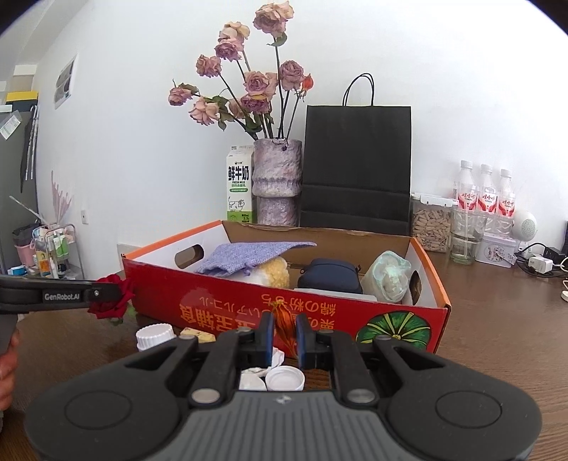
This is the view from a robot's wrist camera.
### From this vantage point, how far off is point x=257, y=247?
30.7cm

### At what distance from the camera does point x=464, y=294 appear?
33.7cm

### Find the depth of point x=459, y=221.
48.2cm

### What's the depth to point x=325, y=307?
19.2cm

